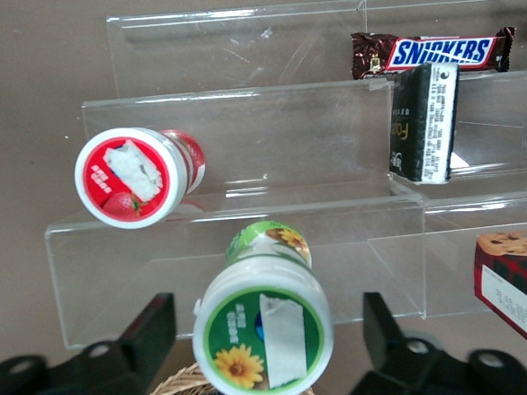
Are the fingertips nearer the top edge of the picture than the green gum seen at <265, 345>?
yes
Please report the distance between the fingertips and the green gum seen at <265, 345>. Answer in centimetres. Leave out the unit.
2.6
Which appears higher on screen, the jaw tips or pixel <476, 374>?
the jaw tips
